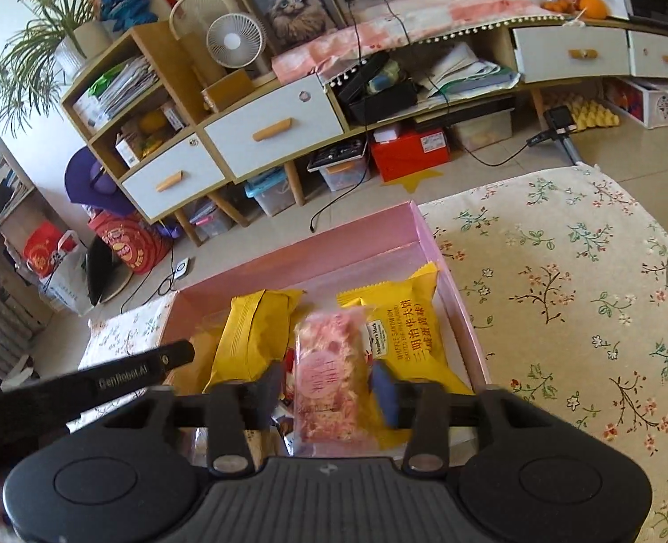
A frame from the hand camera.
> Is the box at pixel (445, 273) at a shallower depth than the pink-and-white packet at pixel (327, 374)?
no
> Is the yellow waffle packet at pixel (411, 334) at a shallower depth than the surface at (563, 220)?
yes
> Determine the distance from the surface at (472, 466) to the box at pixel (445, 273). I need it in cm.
16.2 centimetres
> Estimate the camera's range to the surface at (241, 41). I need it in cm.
77.7 centimetres
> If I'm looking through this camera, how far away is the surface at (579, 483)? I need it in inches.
1.5 inches
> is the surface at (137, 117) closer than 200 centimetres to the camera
yes
